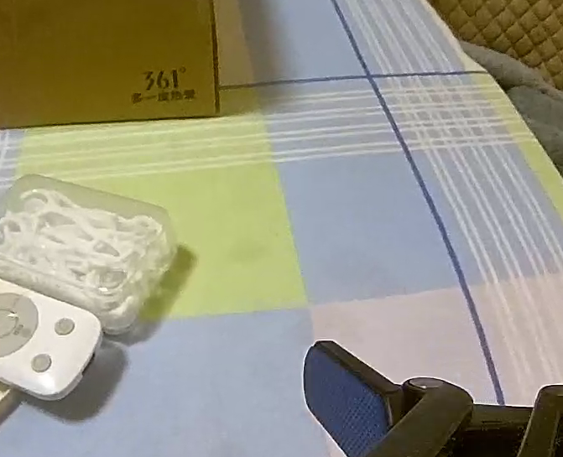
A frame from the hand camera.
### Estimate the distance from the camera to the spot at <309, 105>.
Its depth is about 379 mm.

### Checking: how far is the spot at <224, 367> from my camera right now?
It's roughly 253 mm from the lens.

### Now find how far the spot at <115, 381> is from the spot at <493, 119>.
Looks like 273 mm.

